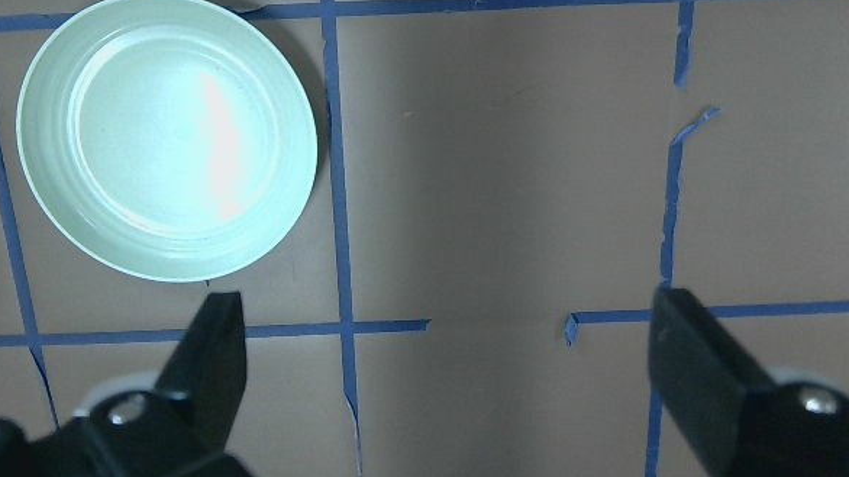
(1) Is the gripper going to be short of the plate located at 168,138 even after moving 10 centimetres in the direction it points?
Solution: yes
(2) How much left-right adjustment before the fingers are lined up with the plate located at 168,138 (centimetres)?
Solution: left: 17.5
